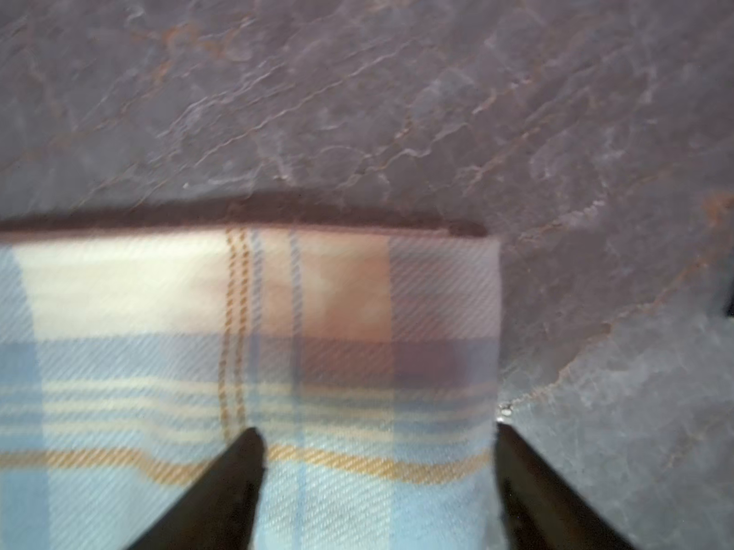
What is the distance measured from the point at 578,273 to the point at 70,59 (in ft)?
0.840

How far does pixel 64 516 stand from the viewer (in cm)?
12.8

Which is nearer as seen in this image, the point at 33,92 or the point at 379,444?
the point at 379,444

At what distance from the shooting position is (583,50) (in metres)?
0.135

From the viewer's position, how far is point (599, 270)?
0.136 m

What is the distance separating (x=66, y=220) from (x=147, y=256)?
0.056 meters

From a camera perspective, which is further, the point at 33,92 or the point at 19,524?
the point at 33,92

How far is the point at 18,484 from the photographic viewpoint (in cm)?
12.7

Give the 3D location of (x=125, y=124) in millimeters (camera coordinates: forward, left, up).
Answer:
(148, 114, 67)

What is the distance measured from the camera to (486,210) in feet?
0.454

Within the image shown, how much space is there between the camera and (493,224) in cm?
13.8

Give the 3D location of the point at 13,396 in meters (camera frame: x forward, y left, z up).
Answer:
(0.129, 0.143, -0.046)

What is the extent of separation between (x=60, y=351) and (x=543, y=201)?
21.4cm

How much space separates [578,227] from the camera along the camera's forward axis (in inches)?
5.35

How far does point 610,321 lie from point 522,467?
0.095 m

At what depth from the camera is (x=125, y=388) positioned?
13.0 cm
